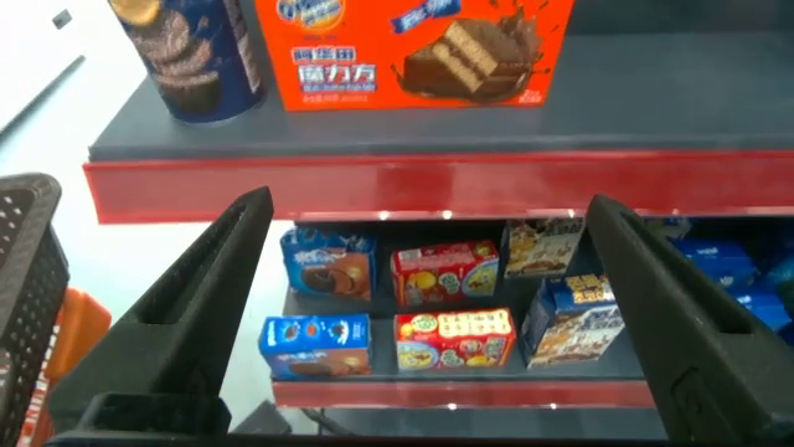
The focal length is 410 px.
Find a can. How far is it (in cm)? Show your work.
Location: (189, 32)
Edge pixels: (147, 66), (247, 34)
Size in the image = √((247 - 147)² + (66 - 34)²) = 105 px
Physical size ≈ 6.1 cm
Depth = focal length · physical size / size in the image = 410 · 6.1 / 105 = 23.8 cm
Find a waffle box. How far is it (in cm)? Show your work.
Location: (398, 54)
Edge pixels: (271, 55), (557, 55)
Size in the image = 557 - 271 = 286 px
Physical size ≈ 16.7 cm
Depth = focal length · physical size / size in the image = 410 · 16.7 / 286 = 23.9 cm
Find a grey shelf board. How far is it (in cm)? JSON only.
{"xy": [685, 91], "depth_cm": 26.7}
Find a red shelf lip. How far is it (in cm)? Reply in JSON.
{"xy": [668, 181], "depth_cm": 24.0}
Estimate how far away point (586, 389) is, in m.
0.530
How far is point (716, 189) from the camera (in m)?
0.241
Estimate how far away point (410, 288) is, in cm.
60.1
